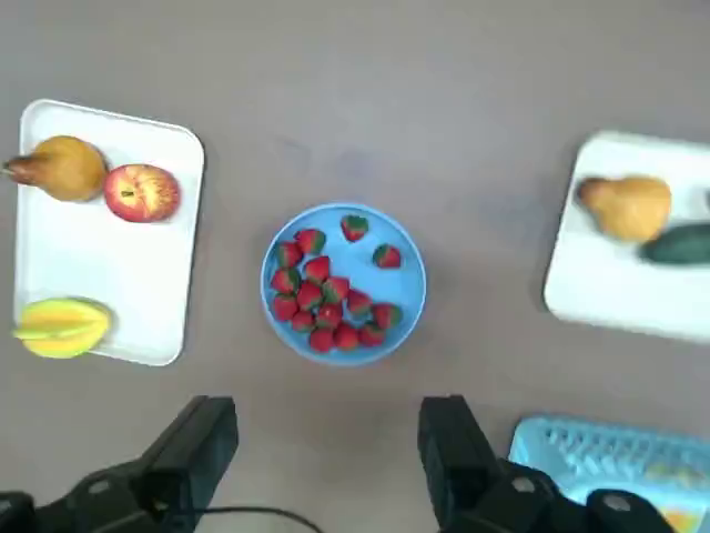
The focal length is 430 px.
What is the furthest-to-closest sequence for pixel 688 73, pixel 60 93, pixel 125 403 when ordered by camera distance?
pixel 125 403 → pixel 60 93 → pixel 688 73

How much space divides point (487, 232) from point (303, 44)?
30.6 cm

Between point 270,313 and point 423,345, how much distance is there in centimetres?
19.8

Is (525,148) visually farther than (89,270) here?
No

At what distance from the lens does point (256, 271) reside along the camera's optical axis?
0.54 meters

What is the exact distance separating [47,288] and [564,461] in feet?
2.17

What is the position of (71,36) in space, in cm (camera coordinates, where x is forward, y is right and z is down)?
(49.3, -33.2, -27.2)

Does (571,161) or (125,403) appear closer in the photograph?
(571,161)

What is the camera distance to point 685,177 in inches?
19.50

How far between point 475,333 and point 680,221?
10.85 inches

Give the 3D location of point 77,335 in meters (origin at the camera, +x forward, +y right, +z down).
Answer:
(0.515, -0.341, 0.078)

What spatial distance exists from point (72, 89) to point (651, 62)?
2.187ft

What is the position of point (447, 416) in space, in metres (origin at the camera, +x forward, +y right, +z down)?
(0.120, 0.025, 0.041)

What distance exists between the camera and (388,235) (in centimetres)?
51.6

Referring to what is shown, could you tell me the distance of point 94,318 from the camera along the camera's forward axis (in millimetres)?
522

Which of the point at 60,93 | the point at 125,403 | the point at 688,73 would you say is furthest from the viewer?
the point at 125,403

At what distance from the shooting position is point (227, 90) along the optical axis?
19.61 inches

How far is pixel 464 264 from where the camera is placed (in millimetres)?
529

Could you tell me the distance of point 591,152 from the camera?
49.4 cm

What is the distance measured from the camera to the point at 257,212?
1.728 ft

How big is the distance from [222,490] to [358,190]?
0.46 meters

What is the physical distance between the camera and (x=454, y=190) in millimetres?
511

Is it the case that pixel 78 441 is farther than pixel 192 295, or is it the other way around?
pixel 78 441
